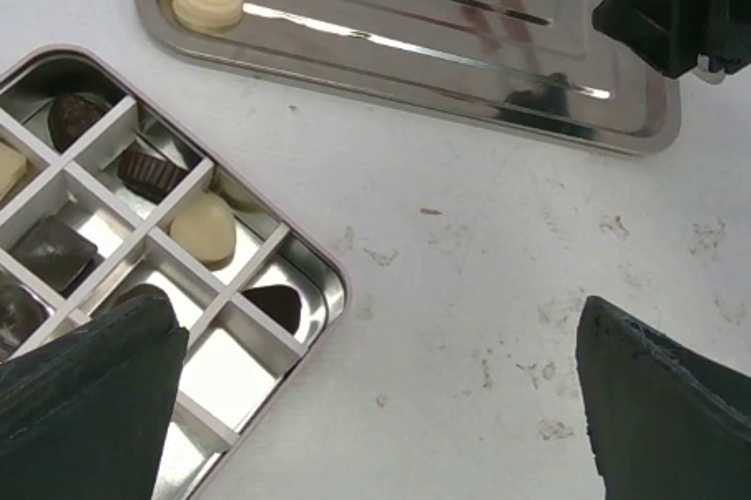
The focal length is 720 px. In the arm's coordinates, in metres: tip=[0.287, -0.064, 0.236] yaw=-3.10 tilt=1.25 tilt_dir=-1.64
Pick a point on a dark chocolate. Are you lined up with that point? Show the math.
Dark chocolate: at (274, 299)
Going straight down, the gripper lands at: (245, 405)
Gap right in the picture: about 0.007 m
Gap up in the picture: about 0.048 m
Picture right, in the arm's axes = (cos(yaw), sin(yaw)) = (cos(-3.10), sin(-3.10)) = (-0.999, -0.042)
Picture up, in the arm's axes = (-sin(yaw), cos(yaw)) = (0.042, -0.999)
Move = gap right * picture right + gap up * picture up = 0.007 * (-0.999, -0.042) + 0.048 * (0.042, -0.999) = (-0.005, -0.048) m
Goal = tip + move = (0.287, -0.064) + (-0.005, -0.048) = (0.282, -0.112) m
Length of the move = sqrt((-0.005)^2 + (-0.048)^2) = 0.048 m
Lined up (within 0.02 m)? 0.048 >= 0.02, so no
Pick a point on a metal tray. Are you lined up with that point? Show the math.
Metal tray: at (407, 10)
Going straight down, the gripper lands at: (245, 405)
Gap right in the picture: about 0.080 m
Gap up in the picture: about 0.245 m
Picture right, in the arm's axes = (cos(yaw), sin(yaw)) = (cos(-3.10), sin(-3.10)) = (-0.999, -0.042)
Picture up, in the arm's axes = (-sin(yaw), cos(yaw)) = (0.042, -0.999)
Move = gap right * picture right + gap up * picture up = 0.080 * (-0.999, -0.042) + 0.245 * (0.042, -0.999) = (-0.070, -0.248) m
Goal = tip + move = (0.287, -0.064) + (-0.070, -0.248) = (0.217, -0.312) m
Length of the move = sqrt((-0.070)^2 + (-0.248)^2) = 0.258 m
Lined up (within 0.02 m)? 0.258 >= 0.02, so no
